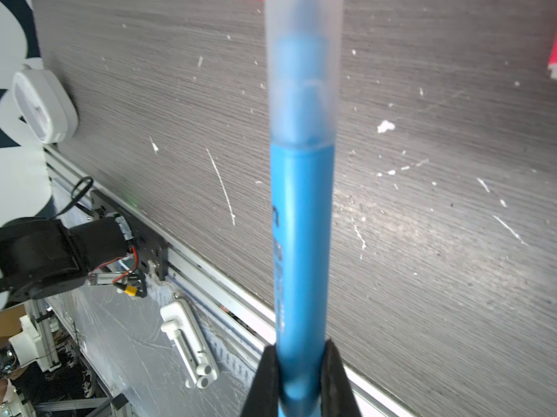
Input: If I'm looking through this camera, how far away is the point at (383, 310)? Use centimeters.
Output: 21.3 centimeters.
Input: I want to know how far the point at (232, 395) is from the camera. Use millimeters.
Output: 381 millimeters.
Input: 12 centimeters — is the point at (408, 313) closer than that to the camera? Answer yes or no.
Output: No.
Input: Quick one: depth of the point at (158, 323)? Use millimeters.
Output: 468 millimeters.
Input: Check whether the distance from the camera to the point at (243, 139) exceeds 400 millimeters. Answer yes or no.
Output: No.
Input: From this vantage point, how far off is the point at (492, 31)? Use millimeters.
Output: 130 millimeters.
